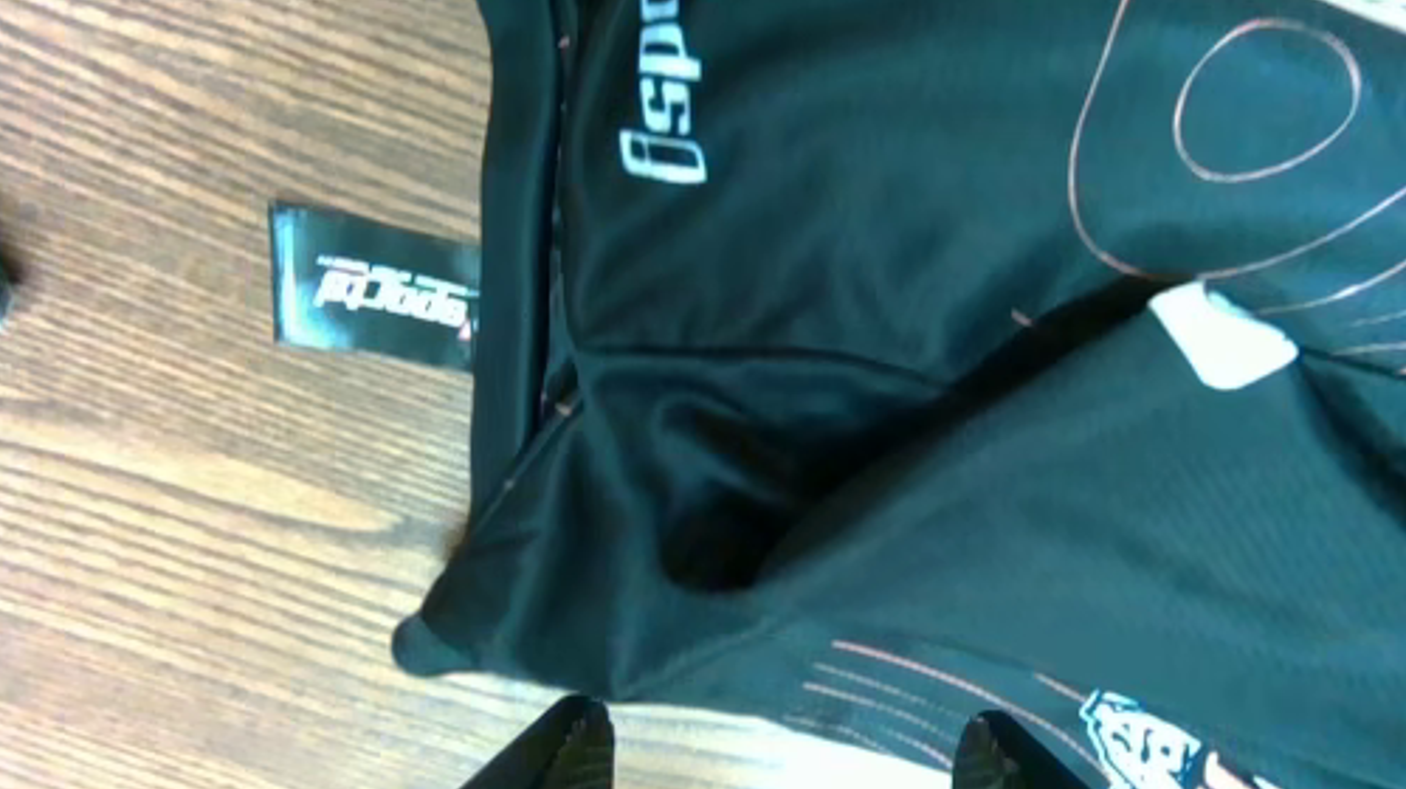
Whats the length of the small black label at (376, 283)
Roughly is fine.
44 millimeters
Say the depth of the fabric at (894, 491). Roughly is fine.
179 millimeters
